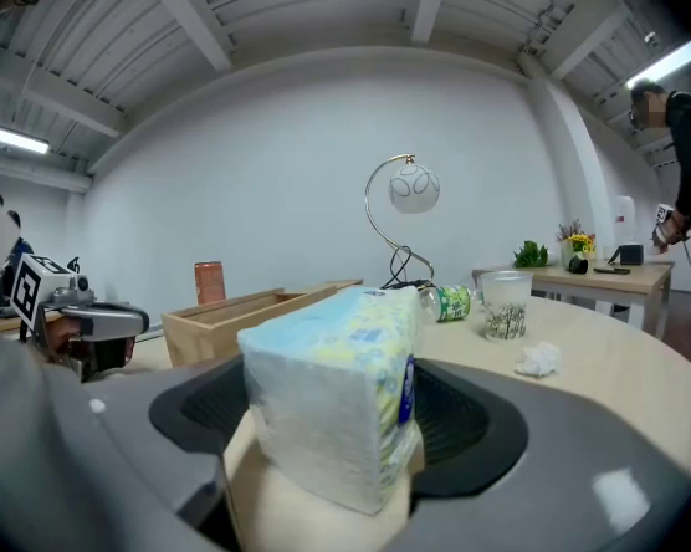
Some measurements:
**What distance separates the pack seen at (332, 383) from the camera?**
Roughly 6.0 centimetres.

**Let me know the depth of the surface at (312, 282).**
Roughly 69.2 centimetres.

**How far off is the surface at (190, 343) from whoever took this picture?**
Roughly 12.5 centimetres.

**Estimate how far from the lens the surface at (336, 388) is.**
Roughly 6.0 centimetres.

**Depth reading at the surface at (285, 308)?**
Roughly 18.9 centimetres.

